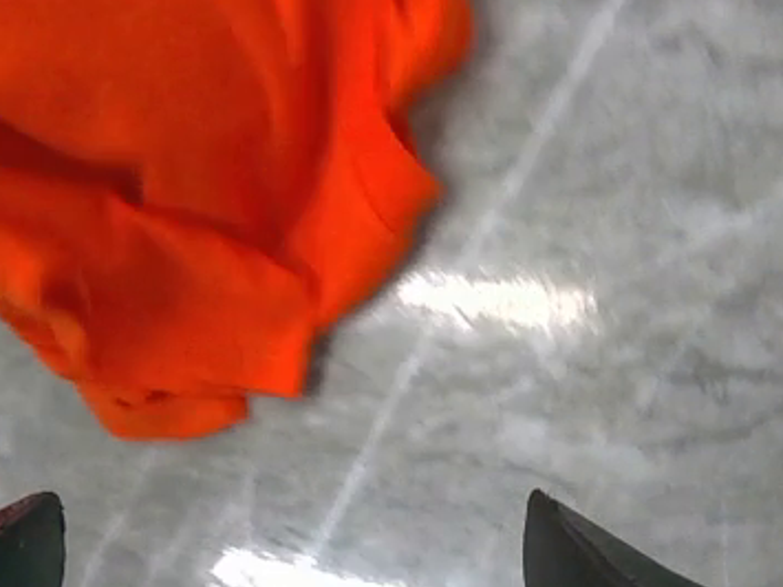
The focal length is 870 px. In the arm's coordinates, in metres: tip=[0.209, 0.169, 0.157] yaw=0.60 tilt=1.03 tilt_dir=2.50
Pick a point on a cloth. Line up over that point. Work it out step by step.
Cloth: pixel (118, 104)
Spot straight below the gripper: (531, 494)
Offset right in the image ≈ -0.106 m
Offset up in the image ≈ 0.122 m
Image right, in the arm's axes = (cos(yaw), sin(yaw)) = (cos(0.60), sin(0.60)) = (0.825, 0.565)
Image up, in the arm's axes = (-sin(yaw), cos(yaw)) = (-0.565, 0.825)
Move = offset right × image right + offset up × image up = -0.106 × (0.825, 0.565) + 0.122 × (-0.565, 0.825) = (-0.156, 0.041) m
Goal = tip + move = (0.209, 0.169) + (-0.156, 0.041) = (0.053, 0.210) m
Length of the move = √((-0.156)² + 0.041²) = 0.161 m
Lined up to begin with (within 0.02 m)? 0.161 ≥ 0.02, so no
